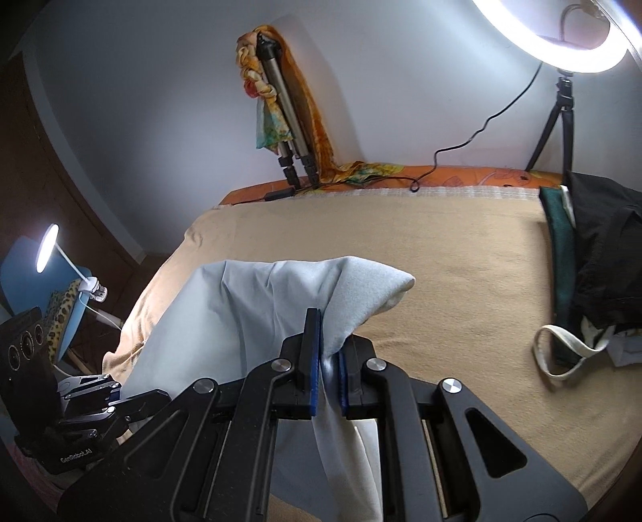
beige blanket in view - Yes
